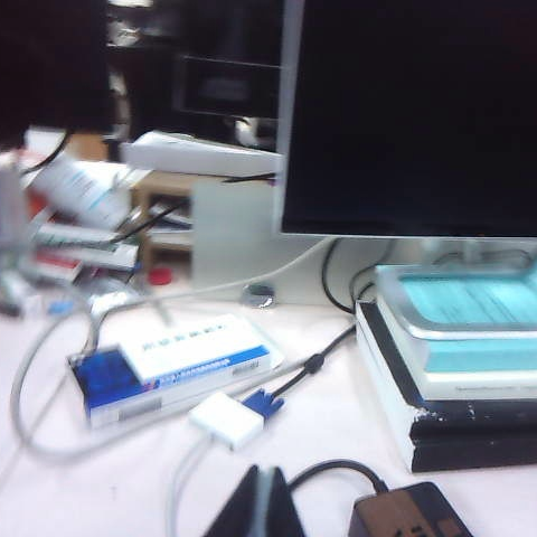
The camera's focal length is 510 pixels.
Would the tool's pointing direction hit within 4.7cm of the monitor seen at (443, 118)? No.
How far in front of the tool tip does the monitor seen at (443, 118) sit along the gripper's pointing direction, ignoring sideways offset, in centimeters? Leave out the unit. 37.5
